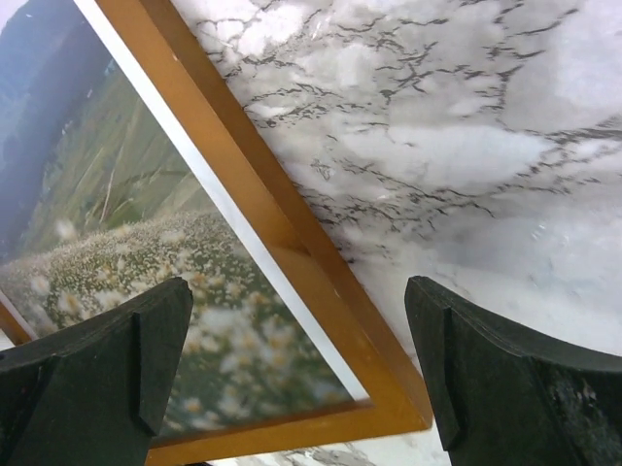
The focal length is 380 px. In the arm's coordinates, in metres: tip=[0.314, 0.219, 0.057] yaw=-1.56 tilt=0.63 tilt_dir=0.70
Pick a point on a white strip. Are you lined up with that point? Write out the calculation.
White strip: at (238, 217)
Where the gripper would land if lowered vertically: (325, 257)
Error right in the image: about -0.047 m
Error up in the image: about 0.012 m
Image right, in the arm's axes = (cos(yaw), sin(yaw)) = (cos(-1.56), sin(-1.56)) = (0.011, -1.000)
Image up, in the arm's axes = (-sin(yaw), cos(yaw)) = (1.000, 0.011)
Move = error right * image right + error up * image up = -0.047 * (0.011, -1.000) + 0.012 * (1.000, 0.011) = (0.011, 0.047) m
Goal = tip + move = (0.314, 0.219) + (0.011, 0.047) = (0.325, 0.266) m
Length of the move = sqrt(0.011^2 + 0.047^2) = 0.048 m
Lined up (within 0.02 m)? 0.048 >= 0.02, so no
